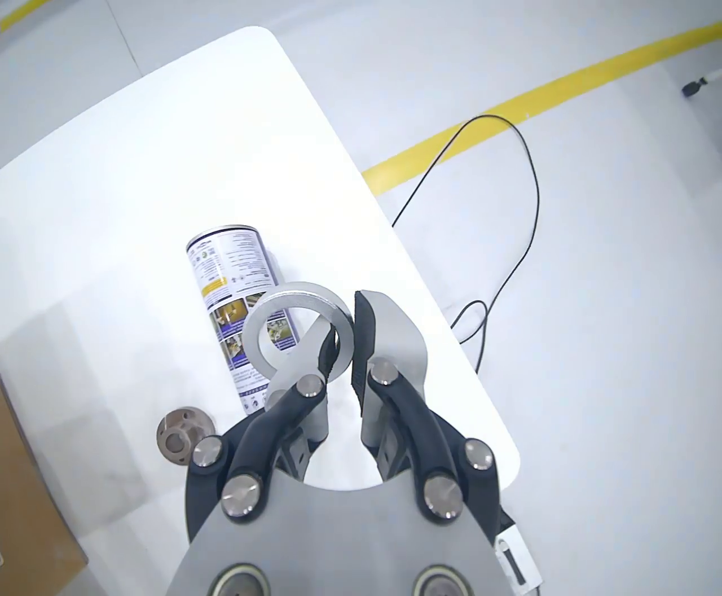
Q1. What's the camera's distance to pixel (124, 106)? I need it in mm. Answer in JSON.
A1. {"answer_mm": 286}

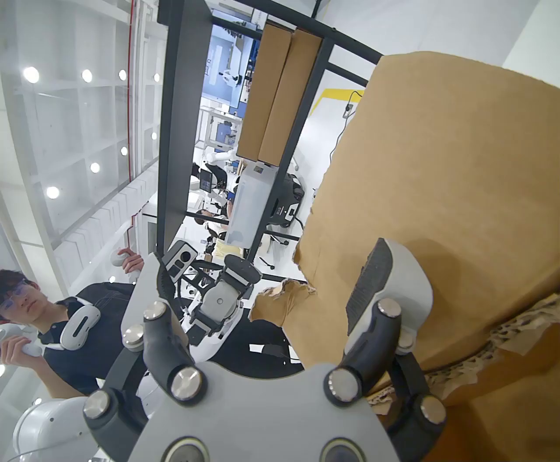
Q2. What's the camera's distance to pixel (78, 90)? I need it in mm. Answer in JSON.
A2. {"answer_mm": 3018}

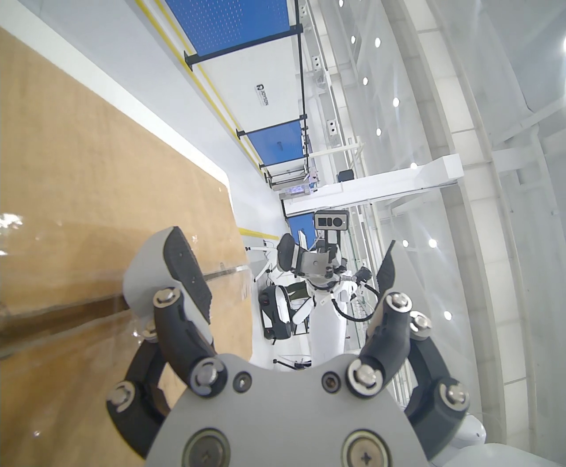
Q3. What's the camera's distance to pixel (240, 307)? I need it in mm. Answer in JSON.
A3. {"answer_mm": 284}

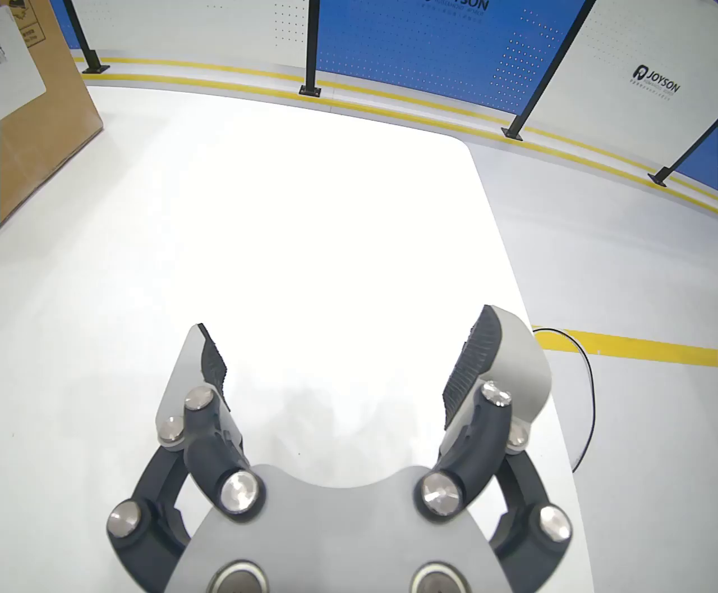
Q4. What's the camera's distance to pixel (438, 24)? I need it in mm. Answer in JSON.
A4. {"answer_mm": 1503}

